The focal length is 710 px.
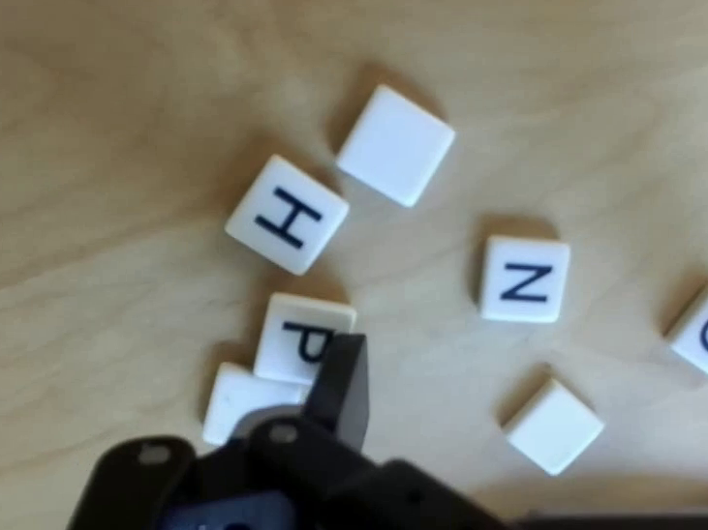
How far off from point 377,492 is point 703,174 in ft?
0.365

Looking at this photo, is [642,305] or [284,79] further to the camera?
[642,305]

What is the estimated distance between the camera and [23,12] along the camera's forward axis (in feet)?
0.446

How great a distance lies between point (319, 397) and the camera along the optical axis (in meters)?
0.128

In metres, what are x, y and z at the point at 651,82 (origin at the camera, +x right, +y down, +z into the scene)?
(0.064, -0.039, 0.148)

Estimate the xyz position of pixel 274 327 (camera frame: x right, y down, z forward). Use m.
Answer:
(-0.017, 0.013, 0.155)

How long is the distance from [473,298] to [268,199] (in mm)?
51

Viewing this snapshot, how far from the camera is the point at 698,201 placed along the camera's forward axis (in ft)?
0.515

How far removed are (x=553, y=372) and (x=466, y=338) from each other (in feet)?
0.079

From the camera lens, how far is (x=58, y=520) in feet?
0.556

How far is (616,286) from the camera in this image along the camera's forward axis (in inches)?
6.37

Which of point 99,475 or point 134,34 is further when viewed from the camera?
point 134,34

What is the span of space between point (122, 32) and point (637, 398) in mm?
142

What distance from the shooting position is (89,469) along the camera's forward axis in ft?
0.544

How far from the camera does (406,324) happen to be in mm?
161

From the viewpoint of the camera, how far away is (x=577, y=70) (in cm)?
14.6
